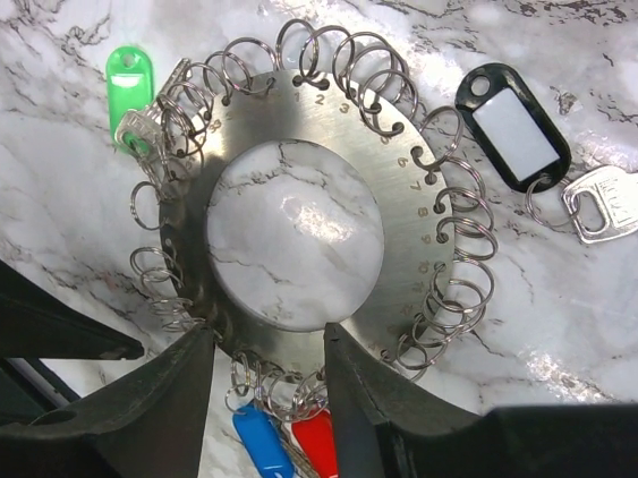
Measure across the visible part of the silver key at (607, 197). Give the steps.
Real size ≈ 2.4 cm
Endpoints: (598, 169), (620, 237)
Size in pixels = √((620 − 598)² + (237 − 169)²) = 71 px
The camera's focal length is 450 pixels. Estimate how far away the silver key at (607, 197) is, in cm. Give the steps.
Distance from the camera = focal length × real size ÷ size in pixels = 450 × 2.4 ÷ 71 = 15.2 cm
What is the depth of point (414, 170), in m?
0.170
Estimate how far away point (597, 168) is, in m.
0.146
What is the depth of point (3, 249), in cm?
28.7
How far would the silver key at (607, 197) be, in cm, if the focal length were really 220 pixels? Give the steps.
Distance from the camera = focal length × real size ÷ size in pixels = 220 × 2.4 ÷ 71 = 7.4 cm
